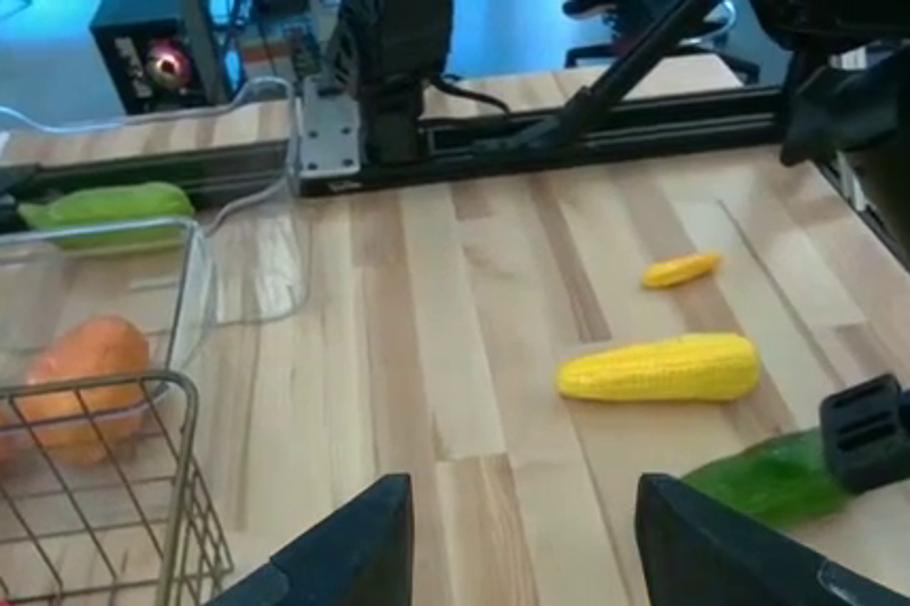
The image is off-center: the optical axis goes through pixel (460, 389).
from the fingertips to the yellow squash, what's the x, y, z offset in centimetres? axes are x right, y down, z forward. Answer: 10.8, -3.3, 30.5
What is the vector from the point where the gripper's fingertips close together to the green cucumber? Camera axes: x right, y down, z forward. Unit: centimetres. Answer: 15.2, 2.8, 24.5
